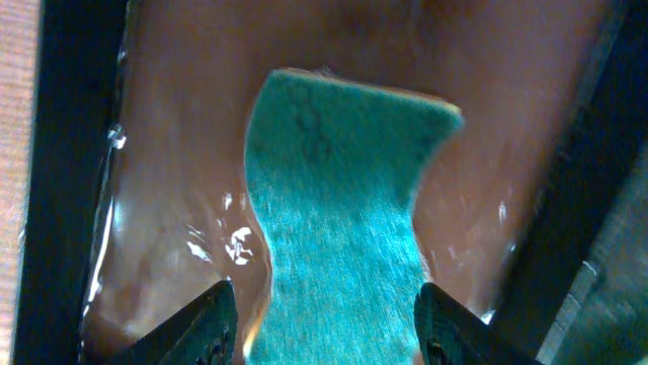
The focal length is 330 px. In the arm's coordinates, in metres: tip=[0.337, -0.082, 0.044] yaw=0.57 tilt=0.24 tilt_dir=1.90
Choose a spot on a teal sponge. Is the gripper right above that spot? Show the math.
Teal sponge: at (338, 203)
Spot straight below the gripper: (318, 237)
Gap right in the image ≈ 0.008 m
Gap up in the image ≈ 0.015 m
Image right, in the arm's axes = (cos(yaw), sin(yaw)) = (cos(0.57), sin(0.57)) = (0.842, 0.540)
Image up, in the arm's axes = (-sin(yaw), cos(yaw)) = (-0.540, 0.842)
Move = gap right × image right + gap up × image up = 0.008 × (0.842, 0.540) + 0.015 × (-0.540, 0.842) = (-0.001, 0.017) m
Target = tip + move = (0.337, -0.082) + (-0.001, 0.017) = (0.336, -0.065) m
Distance to move = √((-0.001)² + 0.017²) = 0.017 m
Lined up (within 0.02 m)? 0.017 < 0.02, so yes
